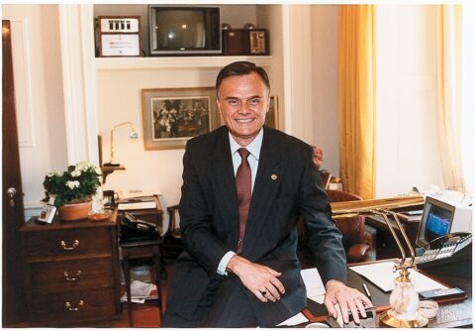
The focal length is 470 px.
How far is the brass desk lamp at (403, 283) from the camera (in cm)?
129.4
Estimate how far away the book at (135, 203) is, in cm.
457.0
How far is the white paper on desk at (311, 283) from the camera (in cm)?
174.2
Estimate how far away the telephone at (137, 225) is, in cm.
358.8
